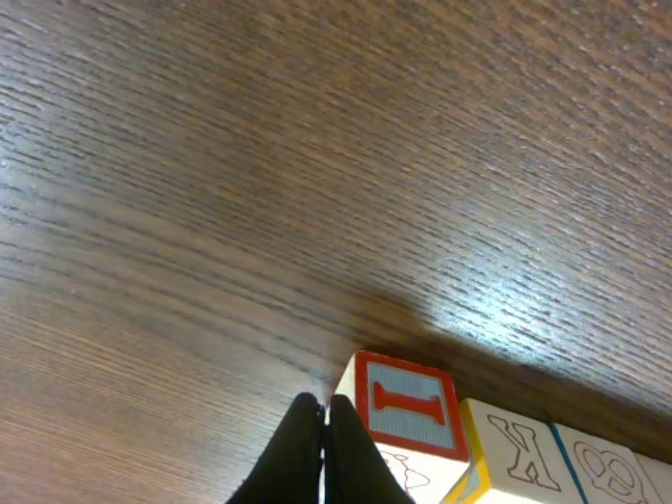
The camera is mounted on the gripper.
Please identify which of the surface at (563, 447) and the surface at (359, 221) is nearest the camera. the surface at (359, 221)
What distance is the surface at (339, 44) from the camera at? 0.09m
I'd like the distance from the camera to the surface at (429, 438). 0.11m
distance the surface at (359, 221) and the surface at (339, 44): 0.04m
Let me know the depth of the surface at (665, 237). 0.11m
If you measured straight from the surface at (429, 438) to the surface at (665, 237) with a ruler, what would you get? 0.07m
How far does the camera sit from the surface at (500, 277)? 0.12m
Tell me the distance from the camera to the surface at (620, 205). 0.11m
